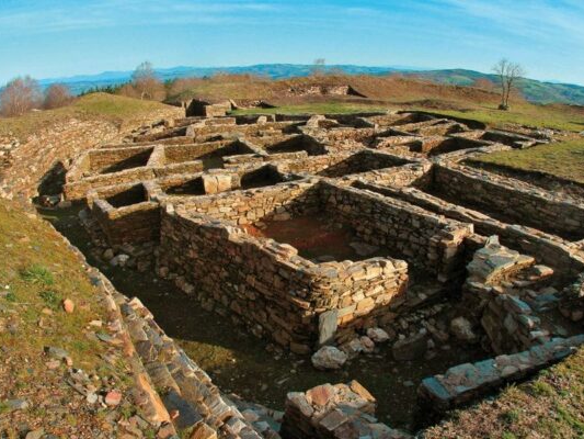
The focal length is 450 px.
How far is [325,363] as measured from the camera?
715 cm

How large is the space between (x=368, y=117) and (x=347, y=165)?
37.6 feet

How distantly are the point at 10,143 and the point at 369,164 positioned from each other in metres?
14.1

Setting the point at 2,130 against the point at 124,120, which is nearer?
the point at 2,130

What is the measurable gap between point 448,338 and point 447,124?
699 inches

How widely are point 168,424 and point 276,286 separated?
401 centimetres

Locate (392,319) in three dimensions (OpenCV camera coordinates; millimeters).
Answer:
(1838, 1825, 8064)

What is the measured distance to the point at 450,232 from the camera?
857 centimetres

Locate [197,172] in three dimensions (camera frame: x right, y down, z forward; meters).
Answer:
(-2.96, -1.47, 14.12)

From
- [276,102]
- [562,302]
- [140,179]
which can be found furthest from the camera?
[276,102]

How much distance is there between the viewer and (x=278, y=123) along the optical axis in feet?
79.5

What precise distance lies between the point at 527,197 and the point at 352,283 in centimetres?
654

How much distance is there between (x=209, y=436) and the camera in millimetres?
4060

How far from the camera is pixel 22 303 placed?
188 inches

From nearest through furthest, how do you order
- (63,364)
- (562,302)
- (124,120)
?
(63,364)
(562,302)
(124,120)

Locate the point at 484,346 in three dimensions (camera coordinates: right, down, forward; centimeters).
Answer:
(316, 207, 722)

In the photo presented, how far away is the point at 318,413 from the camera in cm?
546

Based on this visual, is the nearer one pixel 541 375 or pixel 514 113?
pixel 541 375

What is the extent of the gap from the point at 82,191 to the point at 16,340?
38.8 feet

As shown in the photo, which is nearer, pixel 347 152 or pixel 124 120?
pixel 347 152

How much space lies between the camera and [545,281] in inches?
301

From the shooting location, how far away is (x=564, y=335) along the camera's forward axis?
628 cm

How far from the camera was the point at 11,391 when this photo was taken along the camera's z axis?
353cm
